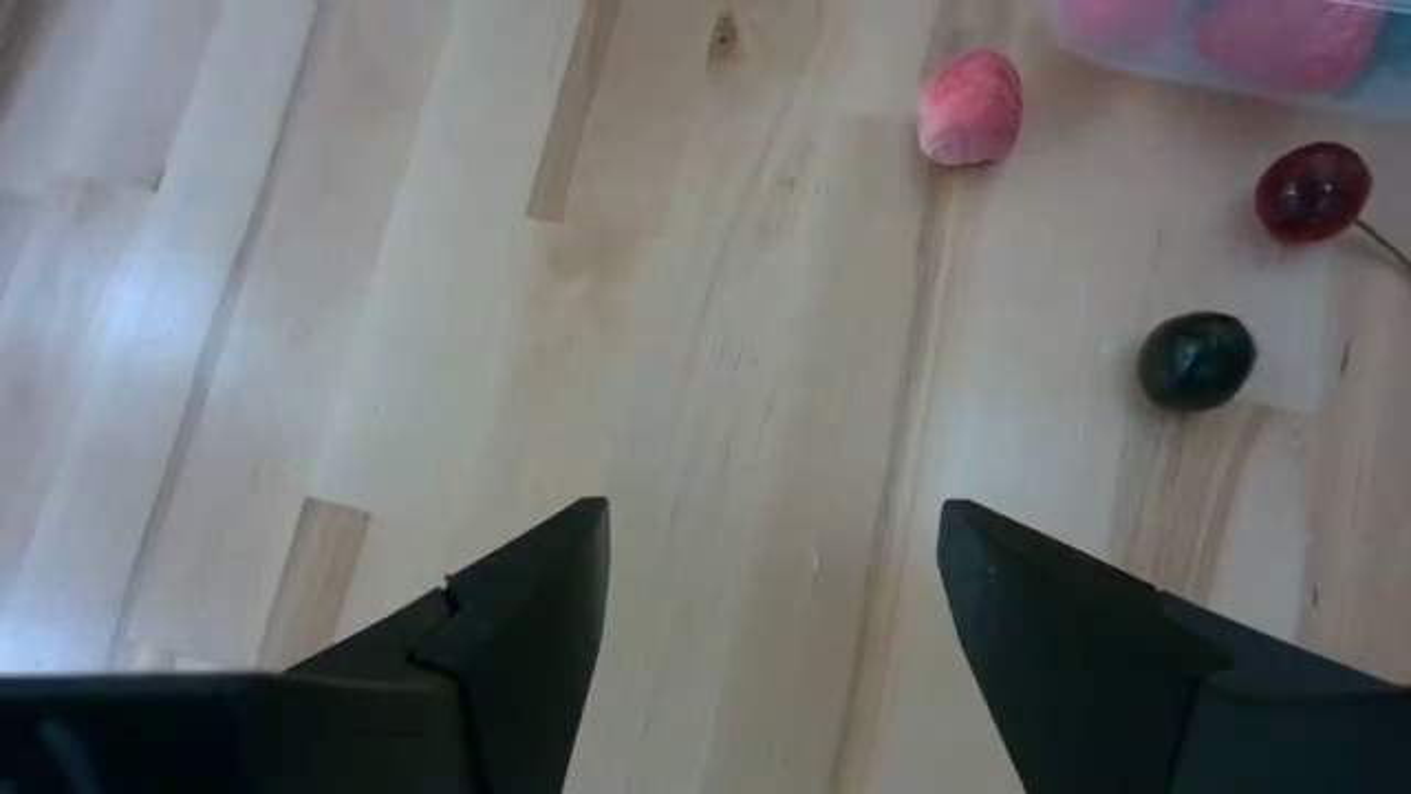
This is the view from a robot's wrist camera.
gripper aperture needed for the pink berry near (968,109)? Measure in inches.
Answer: Approximately 1.0 inches
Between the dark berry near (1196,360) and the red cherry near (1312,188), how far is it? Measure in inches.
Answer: Approximately 2.0 inches
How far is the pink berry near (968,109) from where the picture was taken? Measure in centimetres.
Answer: Approximately 18.1 centimetres
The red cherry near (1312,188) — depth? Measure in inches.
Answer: Approximately 6.6 inches
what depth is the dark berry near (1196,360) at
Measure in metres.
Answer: Approximately 0.167 metres
